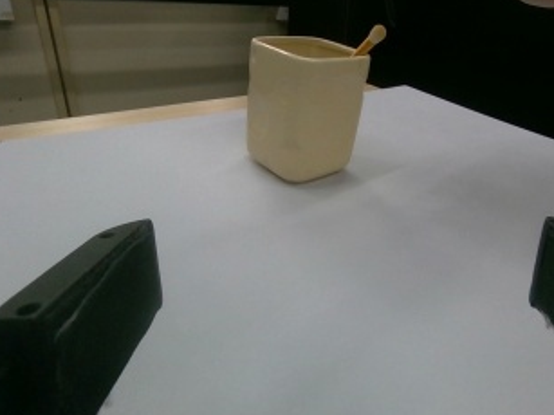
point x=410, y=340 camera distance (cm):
21.5
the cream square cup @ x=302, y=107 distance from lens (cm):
30.7
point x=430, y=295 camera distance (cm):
24.7
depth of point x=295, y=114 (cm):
31.1
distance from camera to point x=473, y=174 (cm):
40.6
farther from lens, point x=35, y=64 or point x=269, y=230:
point x=35, y=64
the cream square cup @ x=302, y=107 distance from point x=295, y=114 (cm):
0.8
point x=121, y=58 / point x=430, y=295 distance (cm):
150.0
